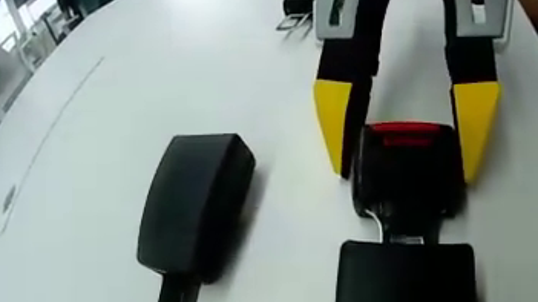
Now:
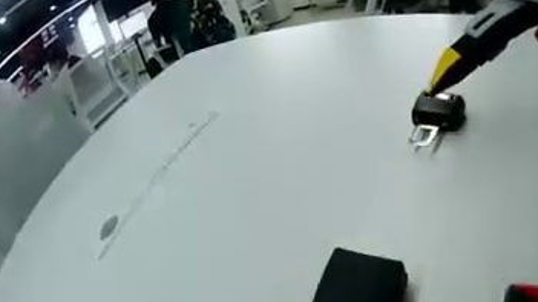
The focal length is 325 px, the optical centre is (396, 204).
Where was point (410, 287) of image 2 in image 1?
[258, 171]
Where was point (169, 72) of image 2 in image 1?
[69, 36]
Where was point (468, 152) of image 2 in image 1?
hidden
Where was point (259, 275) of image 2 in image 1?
[119, 193]
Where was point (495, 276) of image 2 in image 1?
hidden
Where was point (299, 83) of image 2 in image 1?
[181, 8]
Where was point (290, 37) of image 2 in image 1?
out of view
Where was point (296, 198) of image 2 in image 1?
[159, 108]
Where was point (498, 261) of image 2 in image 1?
hidden
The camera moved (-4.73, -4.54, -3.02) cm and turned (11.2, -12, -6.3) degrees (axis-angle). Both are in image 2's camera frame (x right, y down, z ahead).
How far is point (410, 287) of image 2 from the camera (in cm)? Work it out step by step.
Match in image 1: (258, 171)
Lens distortion: too large to triangulate
Depth by eye ≈ 21.2 cm
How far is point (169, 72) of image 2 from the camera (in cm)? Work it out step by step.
Match in image 1: (69, 36)
Lens distortion: too large to triangulate
Depth by eye ≈ 66.3 cm
